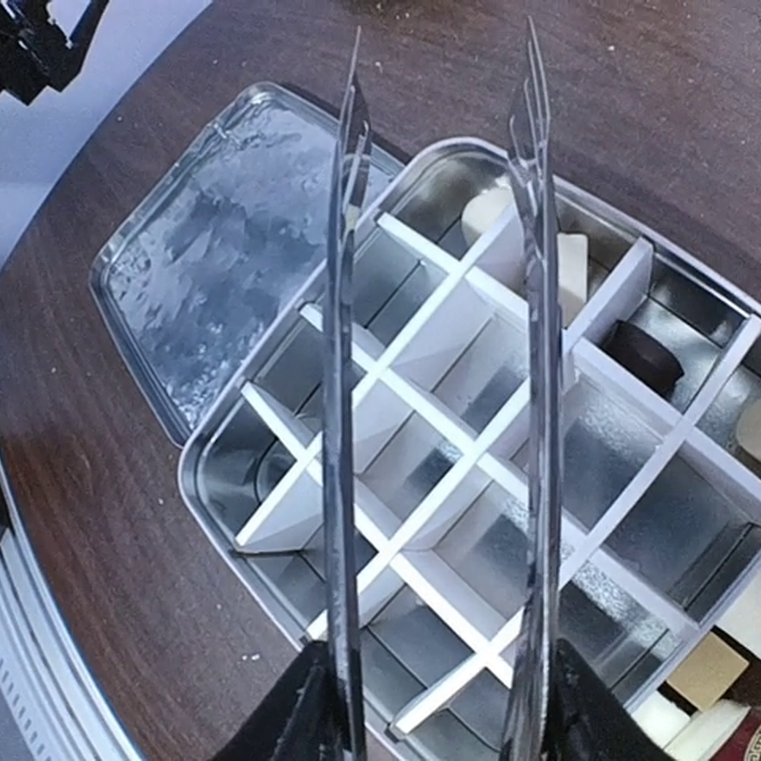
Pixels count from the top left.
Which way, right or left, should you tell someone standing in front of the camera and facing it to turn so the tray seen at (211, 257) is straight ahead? Right.
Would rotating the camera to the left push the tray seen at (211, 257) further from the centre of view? No.
